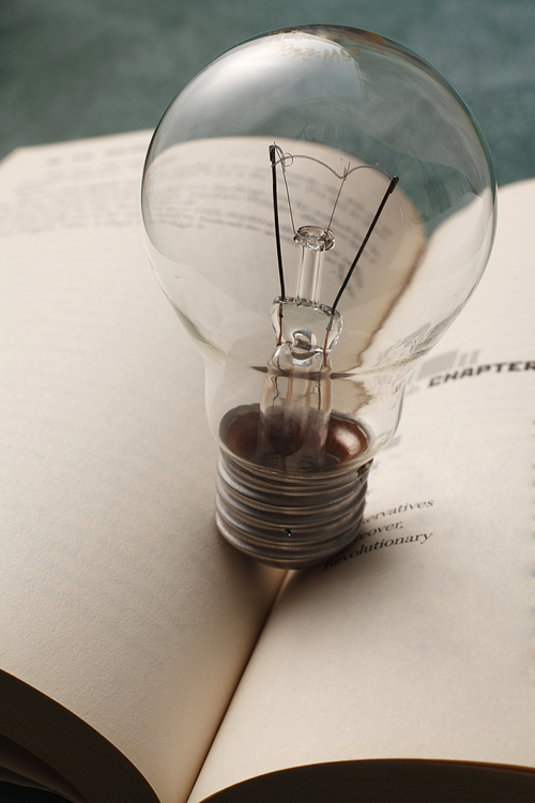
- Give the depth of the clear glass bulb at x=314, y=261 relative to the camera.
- The clear glass bulb at x=314, y=261 has a depth from the camera of 18.9 centimetres.
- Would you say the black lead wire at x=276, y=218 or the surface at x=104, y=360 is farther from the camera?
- Ranking the black lead wire at x=276, y=218 and the surface at x=104, y=360 by depth, the farther comes out as the surface at x=104, y=360.
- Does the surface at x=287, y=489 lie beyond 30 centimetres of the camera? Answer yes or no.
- no
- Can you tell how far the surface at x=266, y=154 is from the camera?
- The distance between the lens and the surface at x=266, y=154 is 19.3 centimetres.
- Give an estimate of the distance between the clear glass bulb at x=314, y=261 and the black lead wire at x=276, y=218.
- As the crow flies, the clear glass bulb at x=314, y=261 to the black lead wire at x=276, y=218 is 1.0 centimetres.
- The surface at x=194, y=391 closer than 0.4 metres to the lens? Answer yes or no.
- yes
